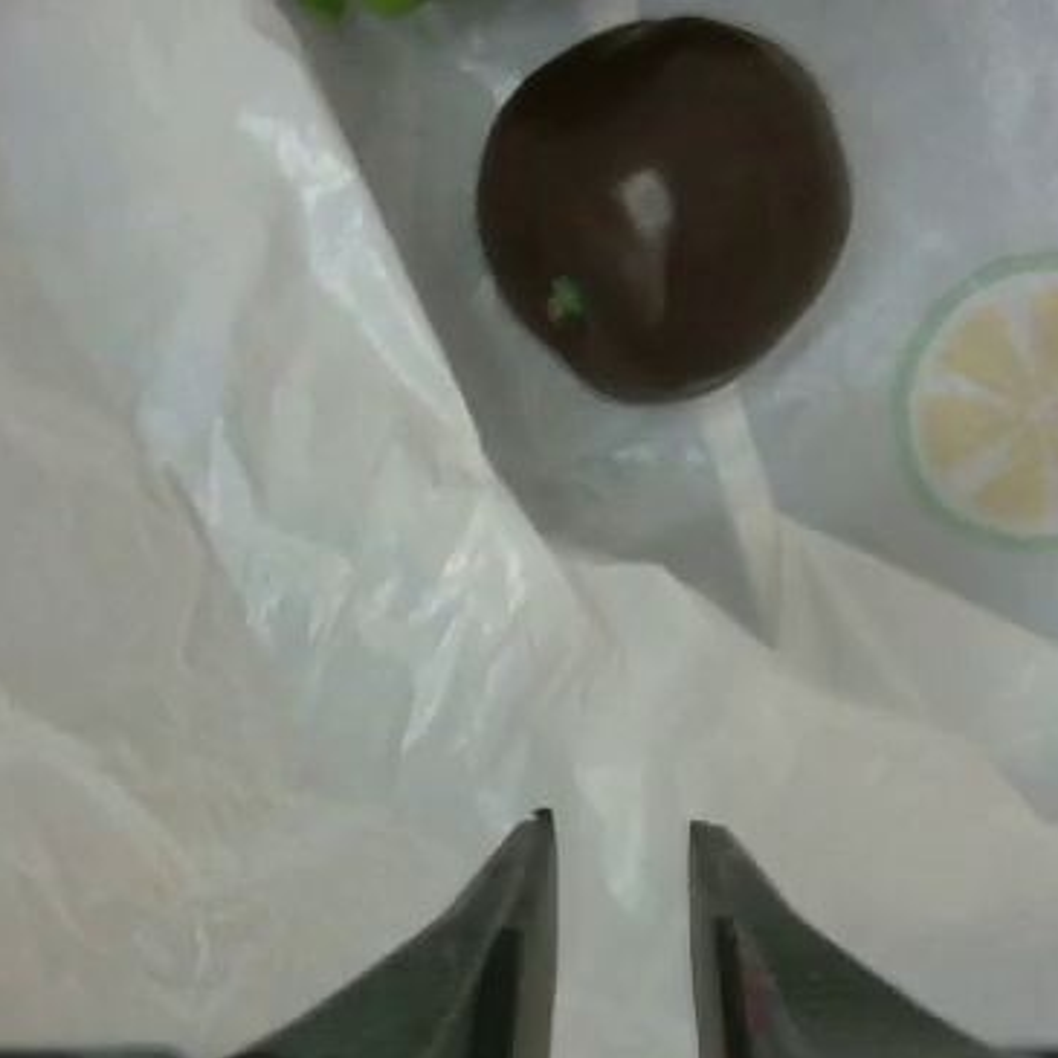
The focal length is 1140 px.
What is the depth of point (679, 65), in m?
0.185
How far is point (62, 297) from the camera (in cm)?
21.1
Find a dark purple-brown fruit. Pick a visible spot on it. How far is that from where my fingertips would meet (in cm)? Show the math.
Where the fingertips would meet: at (620, 853), depth ≈ 14.9 cm
Dark purple-brown fruit: at (662, 172), depth ≈ 18.7 cm
Forward = object depth − fingertip depth = 18.7 − 14.9 = 3.8 cm
Right of the fingertips ≈ 0.6 cm
Down from the fingertips ≈ -10.7 cm
Straight-line distance = √(forward² + right² + down²) = √(3.8² + 0.6² + (-10.7)²) = 11.4 cm
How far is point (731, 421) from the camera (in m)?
0.251
